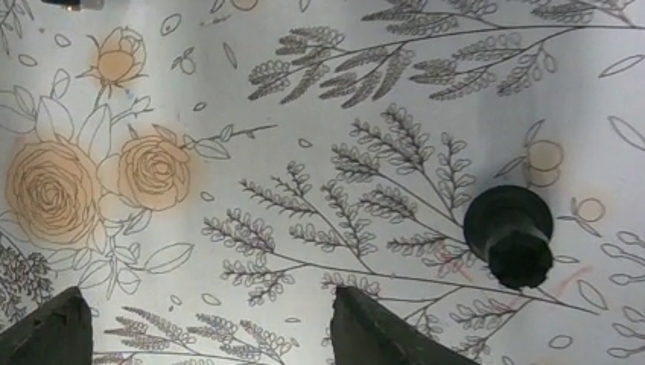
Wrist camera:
Please determine whether pixel (169, 311) is closer to the camera than pixel (641, 128).
Answer:
no
Pixel (219, 111) is how far from the camera (mm)? Just the number.
Answer:
211
Depth to pixel (213, 134), please. Use mm. Just the number.
Answer:
213
How do pixel (391, 22) and pixel (238, 358) compare, which is closer to the camera?
Answer:
pixel (391, 22)
Depth of pixel (434, 288) from the viewer (mm)? Just the number.
Answer:
213
